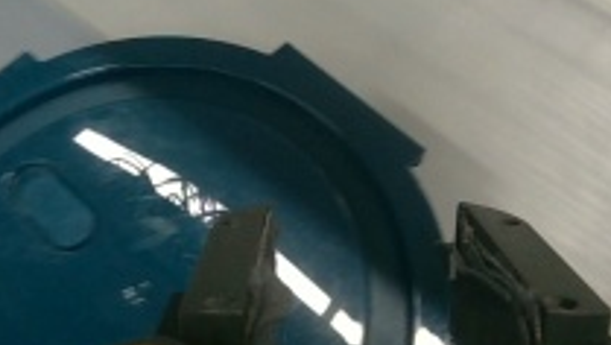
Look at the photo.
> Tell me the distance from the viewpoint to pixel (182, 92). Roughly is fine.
roughly 17 cm
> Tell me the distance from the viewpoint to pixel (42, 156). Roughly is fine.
roughly 16 cm
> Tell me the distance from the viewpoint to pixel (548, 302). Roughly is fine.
roughly 7 cm
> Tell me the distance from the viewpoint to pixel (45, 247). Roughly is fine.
roughly 15 cm
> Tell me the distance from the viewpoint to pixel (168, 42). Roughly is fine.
roughly 18 cm
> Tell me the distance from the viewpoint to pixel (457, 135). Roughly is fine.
roughly 23 cm
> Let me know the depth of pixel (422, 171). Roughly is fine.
roughly 22 cm
